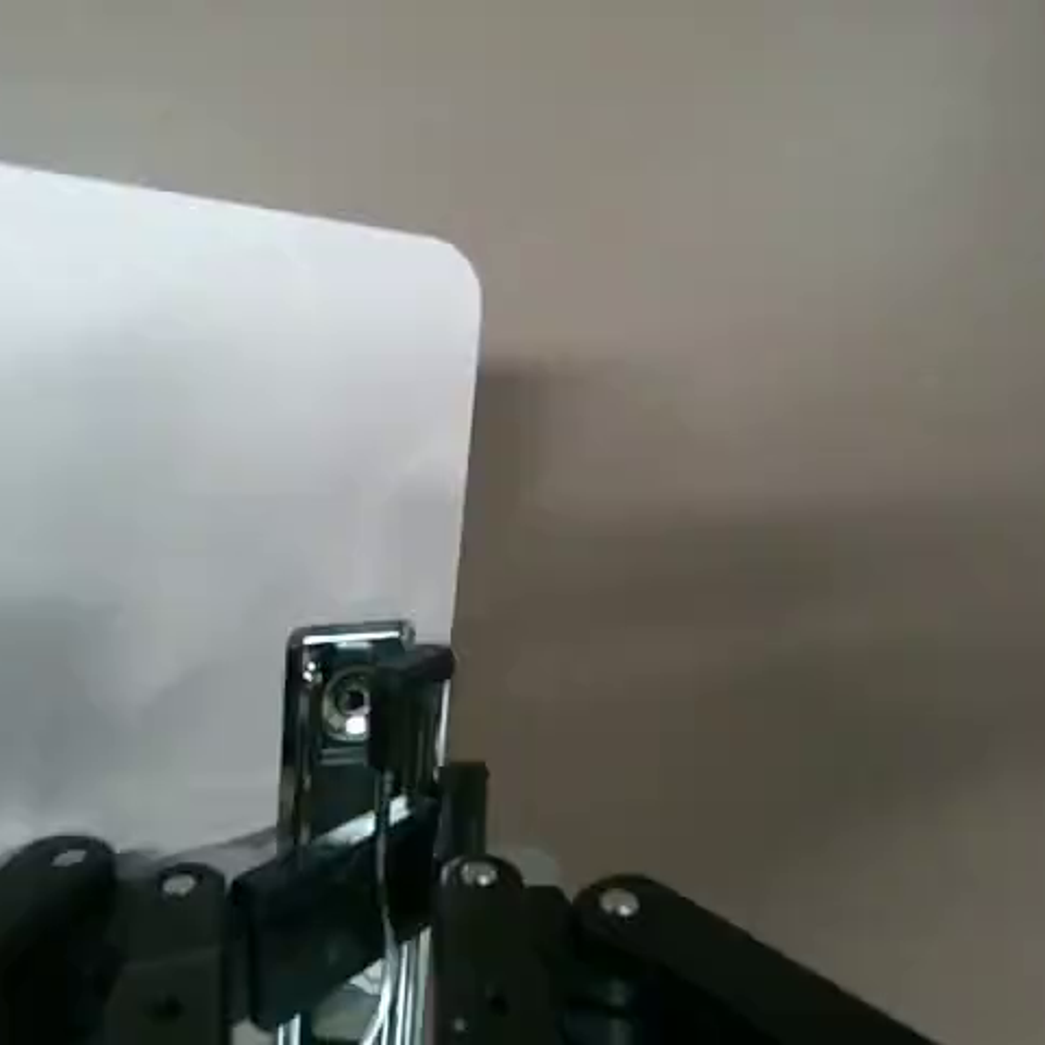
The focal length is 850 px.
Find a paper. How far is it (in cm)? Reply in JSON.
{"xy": [125, 434], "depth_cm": 11.6}
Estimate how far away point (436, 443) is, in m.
0.136
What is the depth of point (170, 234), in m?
0.116
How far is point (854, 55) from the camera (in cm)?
23.2
